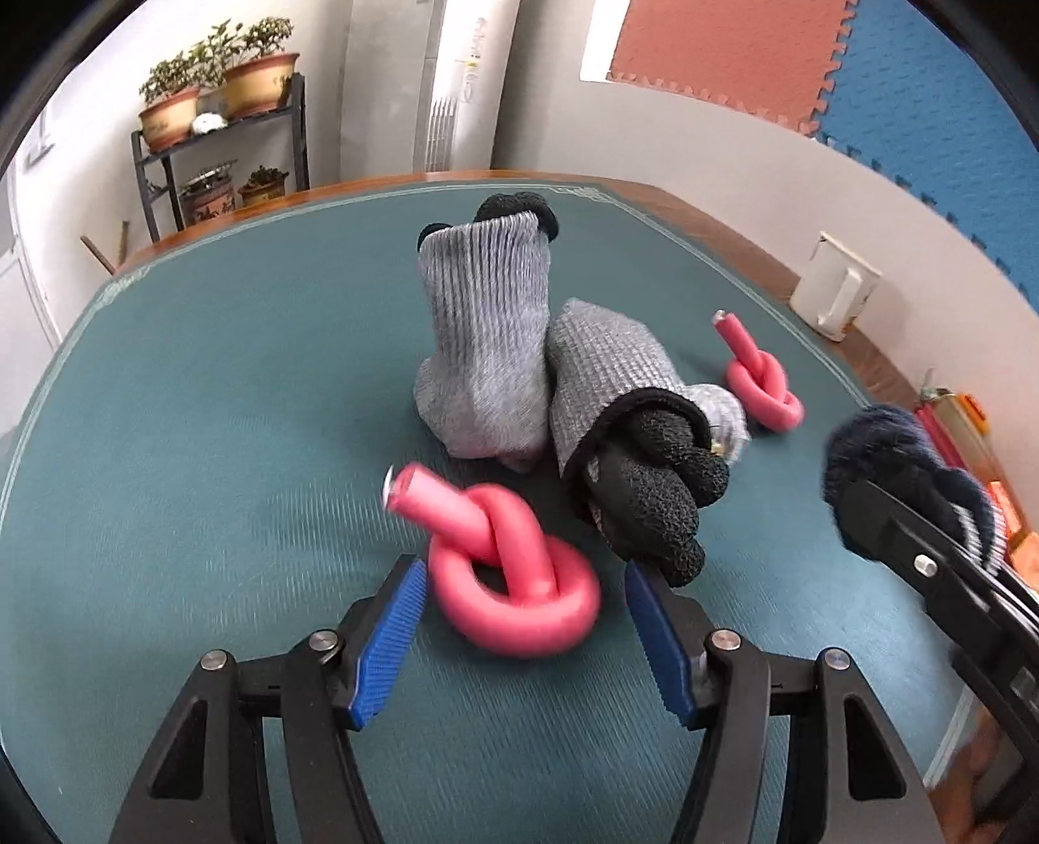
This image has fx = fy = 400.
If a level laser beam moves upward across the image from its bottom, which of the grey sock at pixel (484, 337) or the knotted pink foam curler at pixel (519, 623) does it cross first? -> the knotted pink foam curler
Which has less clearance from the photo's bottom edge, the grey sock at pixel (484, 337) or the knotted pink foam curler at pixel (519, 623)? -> the knotted pink foam curler
